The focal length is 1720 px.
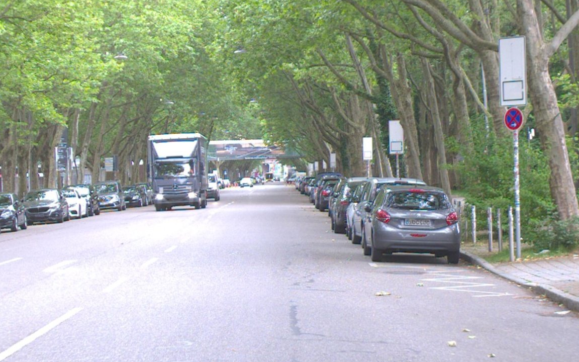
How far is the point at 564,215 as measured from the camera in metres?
31.7

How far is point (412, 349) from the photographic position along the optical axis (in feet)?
52.6

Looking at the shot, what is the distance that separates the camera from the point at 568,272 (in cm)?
2776

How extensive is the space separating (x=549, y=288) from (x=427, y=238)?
309 inches

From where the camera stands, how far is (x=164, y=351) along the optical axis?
15.8m

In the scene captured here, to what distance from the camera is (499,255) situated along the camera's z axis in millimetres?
32543

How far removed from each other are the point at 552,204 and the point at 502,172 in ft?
21.6

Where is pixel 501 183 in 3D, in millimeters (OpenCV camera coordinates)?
(4699, 49, 38464)

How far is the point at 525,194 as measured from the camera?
3869 cm

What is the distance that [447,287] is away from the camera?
83.0 feet

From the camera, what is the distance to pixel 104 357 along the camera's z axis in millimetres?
15312

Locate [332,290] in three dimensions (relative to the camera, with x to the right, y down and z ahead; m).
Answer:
(0.60, 1.52, 23.97)

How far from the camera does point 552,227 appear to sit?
3219 centimetres

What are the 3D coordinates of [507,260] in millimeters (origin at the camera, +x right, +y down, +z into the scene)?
(3938, 1430, 31282)

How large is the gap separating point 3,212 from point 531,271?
30.6 metres
